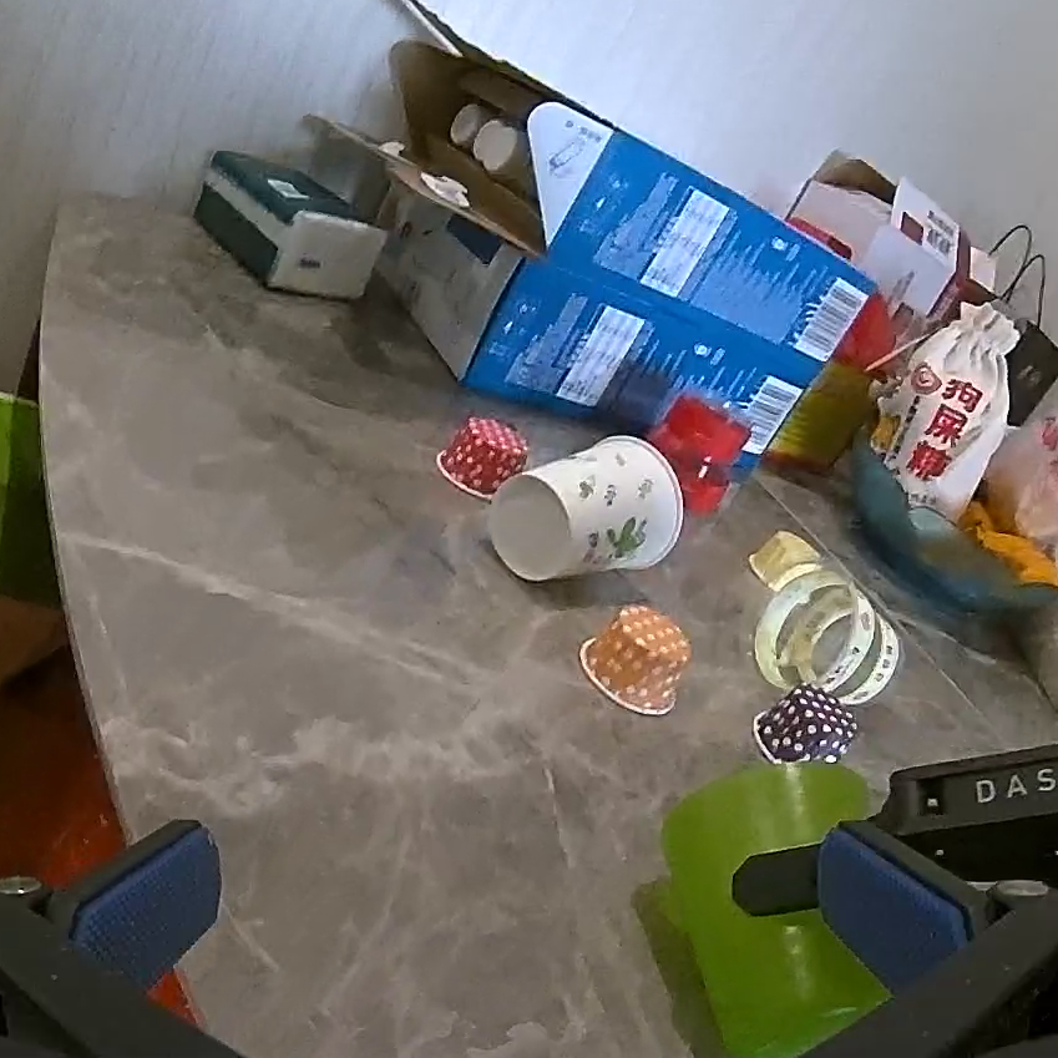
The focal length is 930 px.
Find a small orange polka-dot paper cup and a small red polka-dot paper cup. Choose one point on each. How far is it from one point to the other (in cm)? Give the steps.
Small orange polka-dot paper cup: pixel (638, 663), depth ~ 38.3 cm
Small red polka-dot paper cup: pixel (486, 449), depth ~ 47.4 cm
Difference in the image plane ~ 12.4 cm
Depth difference = 47.4 - 38.3 = 9.1 cm
Straight-line distance = sqrt(difference in the image plane**2 + depth difference**2) = sqrt(12.4**2 + 9.1**2) = 15.4 cm
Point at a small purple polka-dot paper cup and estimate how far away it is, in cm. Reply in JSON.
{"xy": [811, 724], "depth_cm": 40.1}
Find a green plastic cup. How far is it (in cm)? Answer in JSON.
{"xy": [783, 983], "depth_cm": 23.5}
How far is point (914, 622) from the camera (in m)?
0.665
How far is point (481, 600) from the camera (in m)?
0.403
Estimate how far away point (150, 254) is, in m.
0.553
